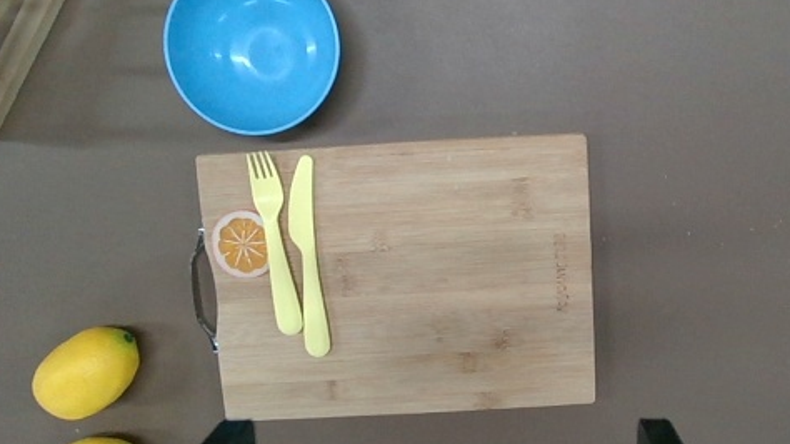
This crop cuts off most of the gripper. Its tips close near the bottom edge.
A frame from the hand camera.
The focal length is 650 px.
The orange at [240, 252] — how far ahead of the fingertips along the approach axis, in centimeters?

38.2

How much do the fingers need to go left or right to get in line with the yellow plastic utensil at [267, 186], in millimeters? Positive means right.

-175

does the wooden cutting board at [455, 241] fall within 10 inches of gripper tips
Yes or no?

no

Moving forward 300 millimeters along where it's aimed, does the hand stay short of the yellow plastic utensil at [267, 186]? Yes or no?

yes

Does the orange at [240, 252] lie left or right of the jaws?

left

